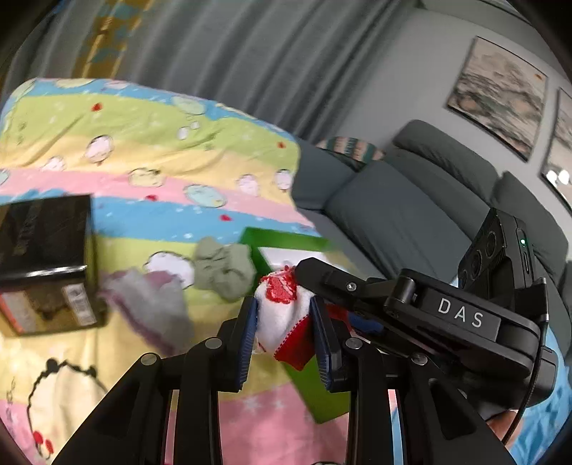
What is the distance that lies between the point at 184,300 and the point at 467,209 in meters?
0.977

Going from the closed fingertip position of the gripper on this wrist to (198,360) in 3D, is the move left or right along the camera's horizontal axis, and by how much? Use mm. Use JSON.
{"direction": "left", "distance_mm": 30}

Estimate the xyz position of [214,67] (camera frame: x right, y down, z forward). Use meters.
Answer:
(-0.300, -0.769, 0.687)

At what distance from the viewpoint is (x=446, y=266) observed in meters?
0.572

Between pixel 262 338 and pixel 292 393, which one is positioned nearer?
pixel 262 338

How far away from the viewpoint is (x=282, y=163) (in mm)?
665

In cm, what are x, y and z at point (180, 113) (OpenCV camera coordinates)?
(-26.6, -34.0, 45.0)

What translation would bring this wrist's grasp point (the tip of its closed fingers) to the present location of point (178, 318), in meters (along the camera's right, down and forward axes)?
(-0.105, 0.038, 0.064)

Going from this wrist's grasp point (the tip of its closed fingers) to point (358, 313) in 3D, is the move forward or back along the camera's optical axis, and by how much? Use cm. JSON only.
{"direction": "back", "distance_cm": 2.5}

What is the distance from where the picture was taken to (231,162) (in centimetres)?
56.0

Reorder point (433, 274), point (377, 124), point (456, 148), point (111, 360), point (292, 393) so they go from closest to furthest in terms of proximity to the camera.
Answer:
point (111, 360) → point (292, 393) → point (433, 274) → point (456, 148) → point (377, 124)

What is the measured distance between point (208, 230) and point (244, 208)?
0.152 m

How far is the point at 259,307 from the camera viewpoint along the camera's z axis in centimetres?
11.3

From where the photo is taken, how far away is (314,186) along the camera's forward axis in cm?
83.8

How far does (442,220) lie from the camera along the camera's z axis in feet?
2.161

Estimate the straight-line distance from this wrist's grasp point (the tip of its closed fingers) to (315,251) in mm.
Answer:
313

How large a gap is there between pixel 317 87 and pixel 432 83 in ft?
2.455

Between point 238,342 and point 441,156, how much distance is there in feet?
3.482

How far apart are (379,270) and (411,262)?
11.6 centimetres

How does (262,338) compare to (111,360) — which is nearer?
(262,338)

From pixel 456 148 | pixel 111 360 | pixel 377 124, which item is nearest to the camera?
pixel 111 360

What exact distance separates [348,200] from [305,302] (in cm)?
76.5

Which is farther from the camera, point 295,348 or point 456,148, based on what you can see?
point 456,148

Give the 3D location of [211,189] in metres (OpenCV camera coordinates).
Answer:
(-0.175, -0.133, 0.499)

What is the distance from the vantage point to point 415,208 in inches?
27.48

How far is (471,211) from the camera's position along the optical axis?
2.109 feet

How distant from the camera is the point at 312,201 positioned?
0.862m
